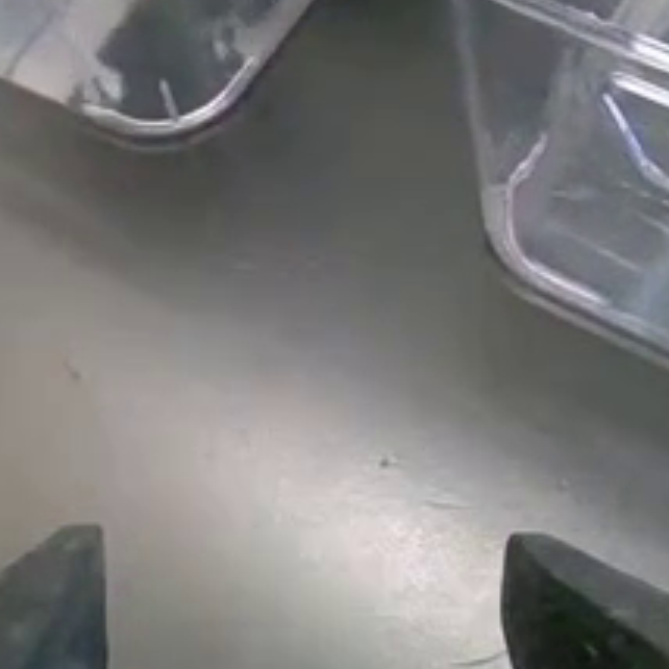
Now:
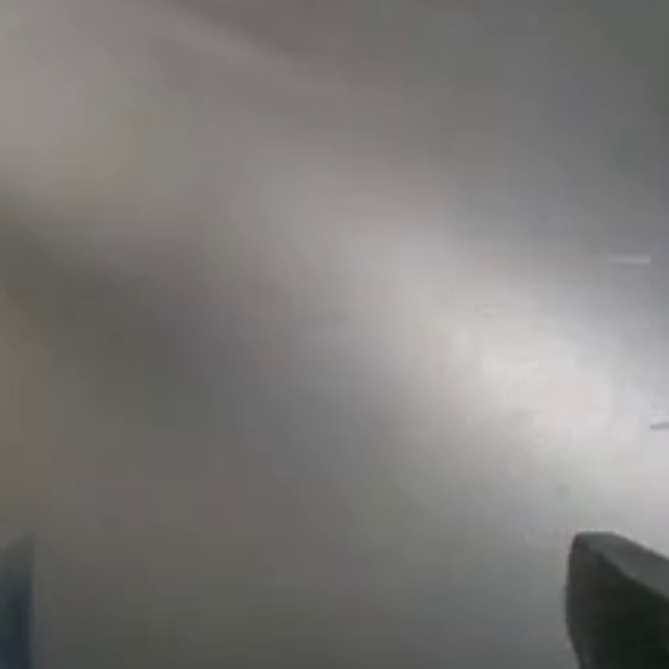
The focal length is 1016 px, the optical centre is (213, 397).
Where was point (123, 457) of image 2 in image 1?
out of view
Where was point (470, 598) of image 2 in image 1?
out of view
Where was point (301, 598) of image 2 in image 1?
out of view
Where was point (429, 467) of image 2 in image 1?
out of view
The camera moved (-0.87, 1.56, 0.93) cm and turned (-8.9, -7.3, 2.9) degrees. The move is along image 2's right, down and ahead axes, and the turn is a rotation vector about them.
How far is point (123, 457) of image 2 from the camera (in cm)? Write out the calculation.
Match in image 1: out of view, so can't triangulate
Depth by eye ≈ 26.1 cm
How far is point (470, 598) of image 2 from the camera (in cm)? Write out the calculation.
Match in image 1: out of view, so can't triangulate
Depth by eye ≈ 22.2 cm
